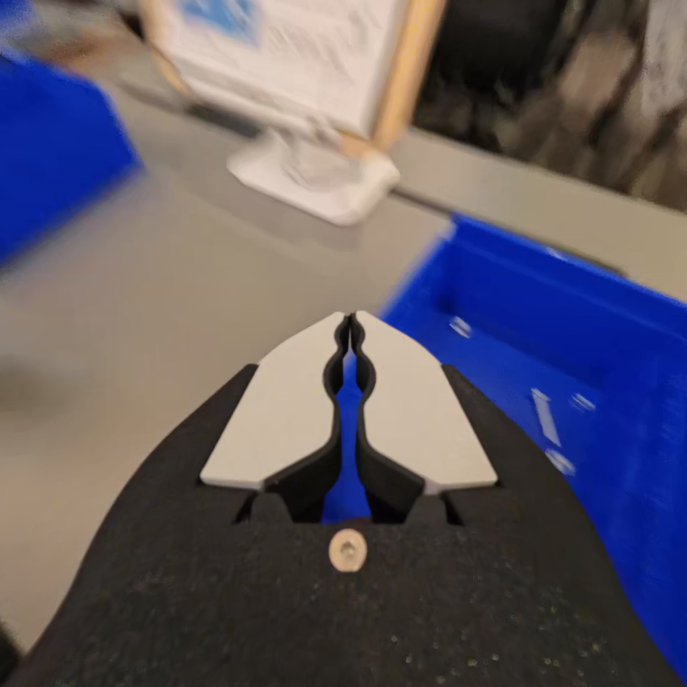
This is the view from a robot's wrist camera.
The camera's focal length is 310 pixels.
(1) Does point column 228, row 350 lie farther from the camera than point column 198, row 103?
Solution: no
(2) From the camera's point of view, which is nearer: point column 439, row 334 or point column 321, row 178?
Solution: point column 439, row 334
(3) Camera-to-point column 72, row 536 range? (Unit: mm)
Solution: 259mm
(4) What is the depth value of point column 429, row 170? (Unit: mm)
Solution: 485mm
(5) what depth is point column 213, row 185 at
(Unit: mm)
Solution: 479mm
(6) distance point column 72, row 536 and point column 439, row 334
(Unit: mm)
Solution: 375mm
